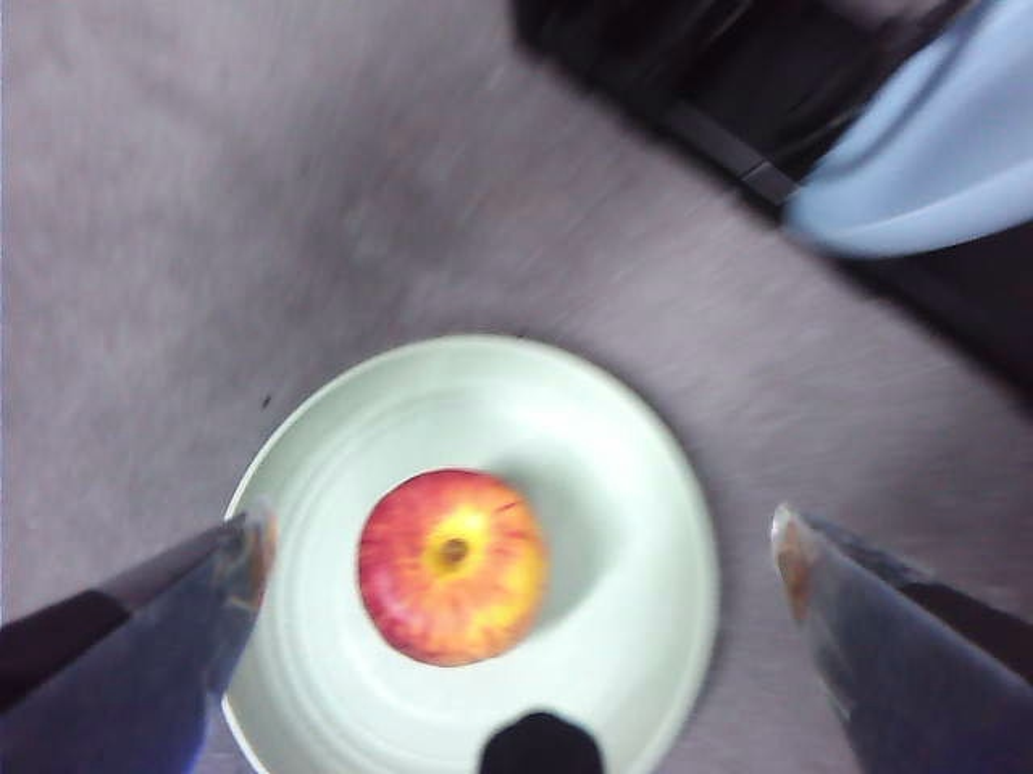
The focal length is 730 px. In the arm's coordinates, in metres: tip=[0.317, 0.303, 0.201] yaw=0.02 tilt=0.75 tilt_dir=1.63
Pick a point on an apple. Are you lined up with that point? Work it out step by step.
Apple: at (452, 565)
Going straight down, the gripper lands at: (539, 592)
Offset right in the image ≈ -0.029 m
Offset up in the image ≈ 0.009 m
Image right, in the arm's axes = (cos(yaw), sin(yaw)) = (cos(0.02), sin(0.02)) = (1.000, 0.020)
Image up, in the arm's axes = (-sin(yaw), cos(yaw)) = (-0.020, 1.000)
Move = offset right * image right + offset up * image up = -0.029 * (1.000, 0.020) + 0.009 * (-0.020, 1.000) = (-0.029, 0.008) m
Target = tip + move = (0.317, 0.303) + (-0.029, 0.008) = (0.288, 0.311) m
Distance to move = sqrt((-0.029)^2 + 0.008^2) = 0.030 m
Lined up (within 0.02 m)? 0.030 >= 0.02, so no
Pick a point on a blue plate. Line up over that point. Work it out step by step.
Blue plate: at (928, 163)
Going straight down, the gripper lands at: (539, 592)
Offset right in the image ≈ 0.115 m
Offset up in the image ≈ 0.117 m
Image right, in the arm's axes = (cos(yaw), sin(yaw)) = (cos(0.02), sin(0.02)) = (1.000, 0.020)
Image up, in the arm's axes = (-sin(yaw), cos(yaw)) = (-0.020, 1.000)
Move = offset right * image right + offset up * image up = 0.115 * (1.000, 0.020) + 0.117 * (-0.020, 1.000) = (0.113, 0.119) m
Target = tip + move = (0.317, 0.303) + (0.113, 0.119) = (0.430, 0.422) m
Distance to move = sqrt(0.113^2 + 0.119^2) = 0.164 m
Lined up before the move (within 0.02 m)? 0.164 >= 0.02, so no
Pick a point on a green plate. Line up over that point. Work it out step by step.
Green plate: at (628, 484)
Going straight down, the gripper lands at: (539, 592)
Offset right in the image ≈ 0.037 m
Offset up in the image ≈ 0.050 m
Image right, in the arm's axes = (cos(yaw), sin(yaw)) = (cos(0.02), sin(0.02)) = (1.000, 0.020)
Image up, in the arm's axes = (-sin(yaw), cos(yaw)) = (-0.020, 1.000)
Move = offset right * image right + offset up * image up = 0.037 * (1.000, 0.020) + 0.050 * (-0.020, 1.000) = (0.036, 0.051) m
Target = tip + move = (0.317, 0.303) + (0.036, 0.051) = (0.353, 0.354) m
Distance to move = sqrt(0.036^2 + 0.051^2) = 0.062 m
Lined up before the move (within 0.02 m)? 0.062 >= 0.02, so no
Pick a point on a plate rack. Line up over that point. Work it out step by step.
Plate rack: at (710, 83)
Going straight down, the gripper lands at: (539, 592)
Offset right in the image ≈ 0.081 m
Offset up in the image ≈ 0.240 m
Image right, in the arm's axes = (cos(yaw), sin(yaw)) = (cos(0.02), sin(0.02)) = (1.000, 0.020)
Image up, in the arm's axes = (-sin(yaw), cos(yaw)) = (-0.020, 1.000)
Move = offset right * image right + offset up * image up = 0.081 * (1.000, 0.020) + 0.240 * (-0.020, 1.000) = (0.076, 0.242) m
Target = tip + move = (0.317, 0.303) + (0.076, 0.242) = (0.393, 0.545) m
Distance to move = sqrt(0.076^2 + 0.242^2) = 0.254 m
Lined up before the move (within 0.02 m)? 0.254 >= 0.02, so no
